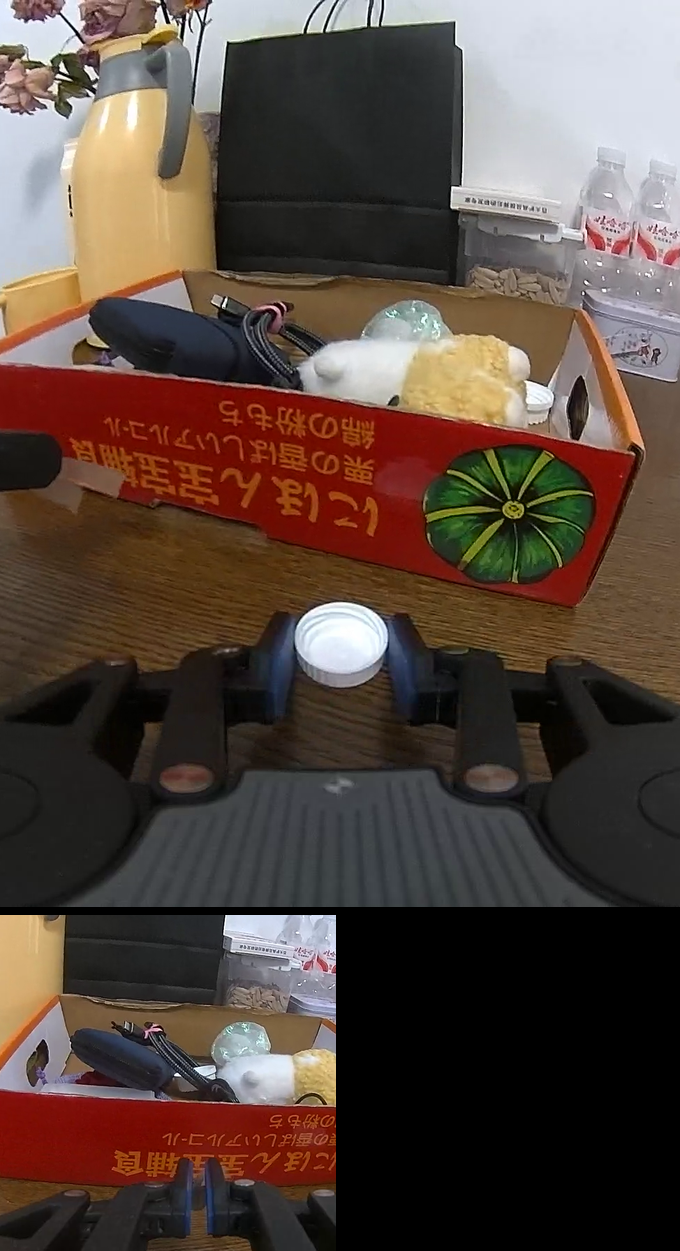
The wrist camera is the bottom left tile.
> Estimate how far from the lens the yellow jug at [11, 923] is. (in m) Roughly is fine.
It's about 0.34 meters away.
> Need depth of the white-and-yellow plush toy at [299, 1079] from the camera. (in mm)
Estimated at 289 millimeters.
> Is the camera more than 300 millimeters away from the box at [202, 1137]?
No
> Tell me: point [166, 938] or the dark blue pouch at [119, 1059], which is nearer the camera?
The dark blue pouch at [119, 1059].
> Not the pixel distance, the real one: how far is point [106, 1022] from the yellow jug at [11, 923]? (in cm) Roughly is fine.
~16 centimeters
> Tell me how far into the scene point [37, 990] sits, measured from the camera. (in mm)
Point [37, 990] sits about 393 millimeters away.
